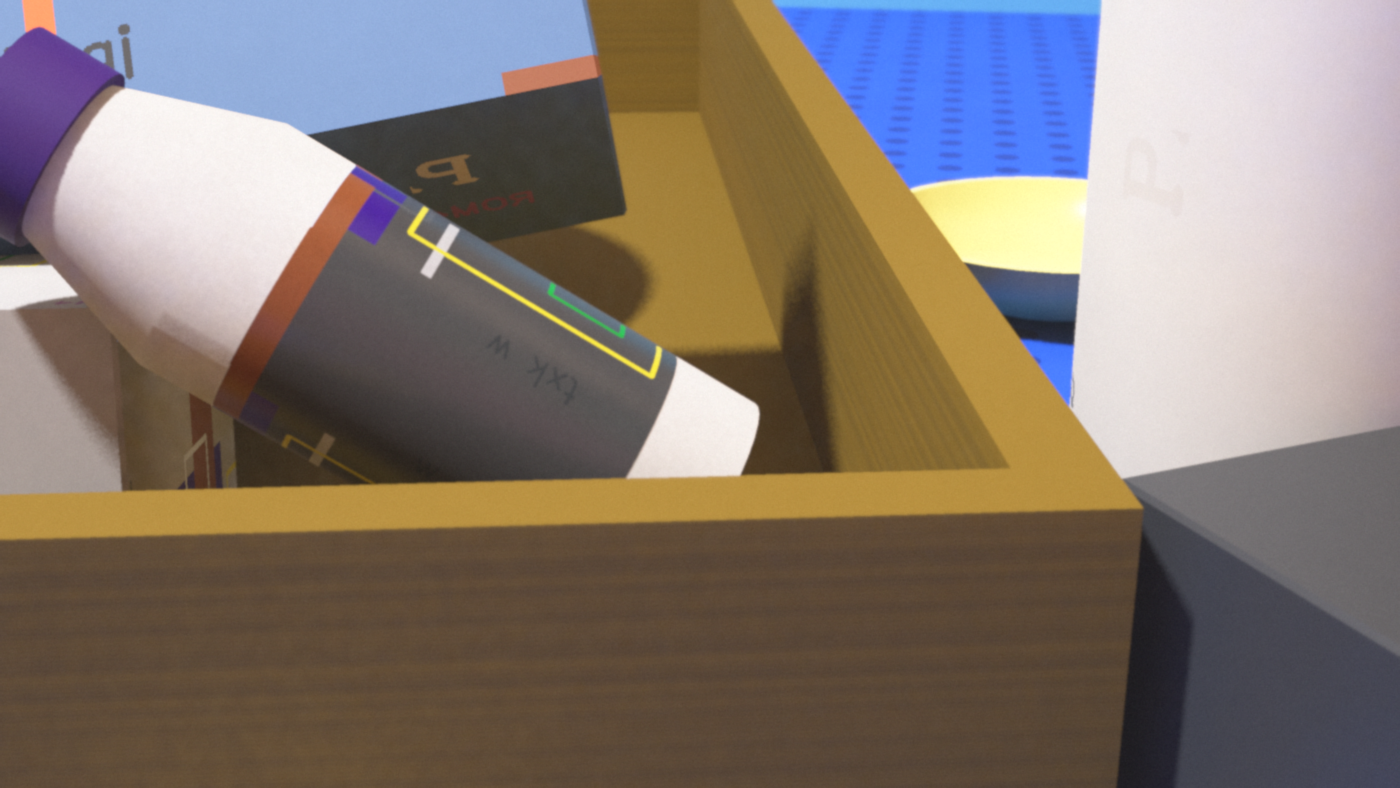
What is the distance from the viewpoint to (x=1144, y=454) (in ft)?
0.974

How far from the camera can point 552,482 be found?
0.771ft

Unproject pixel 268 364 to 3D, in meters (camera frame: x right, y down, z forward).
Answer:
(-0.061, -0.004, 0.258)

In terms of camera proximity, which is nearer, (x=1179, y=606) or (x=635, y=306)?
(x=1179, y=606)

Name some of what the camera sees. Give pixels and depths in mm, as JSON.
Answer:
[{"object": "bottle", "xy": [332, 297], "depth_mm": 256}]

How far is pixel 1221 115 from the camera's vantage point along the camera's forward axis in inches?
10.69

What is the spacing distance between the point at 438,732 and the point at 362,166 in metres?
0.146

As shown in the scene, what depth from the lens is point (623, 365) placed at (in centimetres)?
27.0

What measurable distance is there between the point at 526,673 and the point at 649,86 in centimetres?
58.9

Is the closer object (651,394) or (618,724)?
(618,724)

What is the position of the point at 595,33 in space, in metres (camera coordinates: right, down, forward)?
(-0.045, -0.156, 0.784)

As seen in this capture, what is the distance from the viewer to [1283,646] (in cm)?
22.0

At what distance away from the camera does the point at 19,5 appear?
0.337 m

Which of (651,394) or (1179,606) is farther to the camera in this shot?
(651,394)

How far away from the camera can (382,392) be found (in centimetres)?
25.8

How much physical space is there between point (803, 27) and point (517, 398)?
80.3cm

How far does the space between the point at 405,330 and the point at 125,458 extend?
0.189 ft

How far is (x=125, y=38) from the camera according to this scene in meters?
0.334
